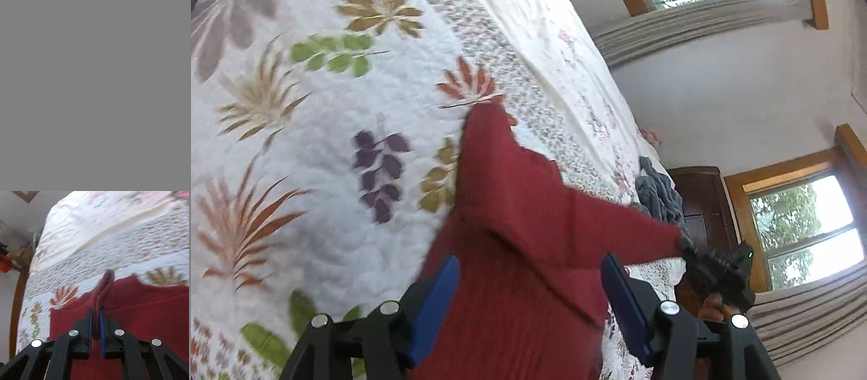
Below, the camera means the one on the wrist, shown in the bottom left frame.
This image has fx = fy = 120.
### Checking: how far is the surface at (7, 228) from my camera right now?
About 1.792 m from the camera.

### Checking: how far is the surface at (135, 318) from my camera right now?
About 0.279 m from the camera.

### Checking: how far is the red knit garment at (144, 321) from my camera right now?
About 0.262 m from the camera.

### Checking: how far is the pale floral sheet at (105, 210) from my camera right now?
About 0.557 m from the camera.

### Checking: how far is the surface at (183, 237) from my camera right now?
About 0.263 m from the camera.

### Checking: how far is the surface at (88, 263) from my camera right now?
About 0.489 m from the camera.

